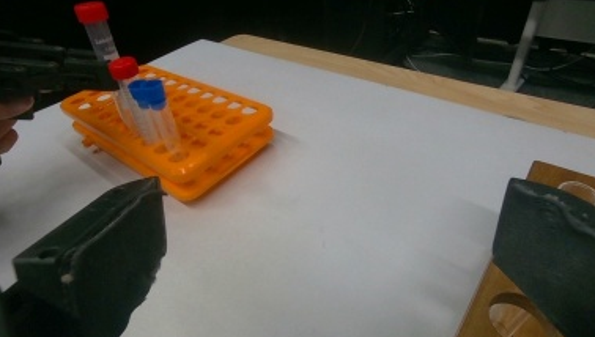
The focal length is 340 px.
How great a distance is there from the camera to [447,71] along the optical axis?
1.764 meters

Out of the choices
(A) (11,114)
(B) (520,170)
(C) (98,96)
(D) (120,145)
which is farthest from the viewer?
(C) (98,96)

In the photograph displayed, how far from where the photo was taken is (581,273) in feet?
0.210

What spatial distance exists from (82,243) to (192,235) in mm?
243

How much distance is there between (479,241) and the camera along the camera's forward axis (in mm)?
259

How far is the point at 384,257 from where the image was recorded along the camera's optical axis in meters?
0.257

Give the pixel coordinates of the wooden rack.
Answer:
(539, 317)

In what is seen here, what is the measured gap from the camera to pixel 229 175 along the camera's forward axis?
347 mm

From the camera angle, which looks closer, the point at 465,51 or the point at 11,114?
the point at 11,114

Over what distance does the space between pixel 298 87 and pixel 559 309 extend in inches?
17.03

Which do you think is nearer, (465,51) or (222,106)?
(222,106)

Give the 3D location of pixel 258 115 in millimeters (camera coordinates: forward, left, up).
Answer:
(338, 38, 52)

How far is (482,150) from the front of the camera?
339 mm

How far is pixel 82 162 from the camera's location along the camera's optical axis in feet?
1.267

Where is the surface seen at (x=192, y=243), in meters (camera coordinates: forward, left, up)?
(0.284, 0.087, -0.063)

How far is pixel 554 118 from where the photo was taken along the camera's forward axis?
0.398m

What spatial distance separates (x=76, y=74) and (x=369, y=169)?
264 millimetres

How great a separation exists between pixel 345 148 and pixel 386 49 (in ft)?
4.981
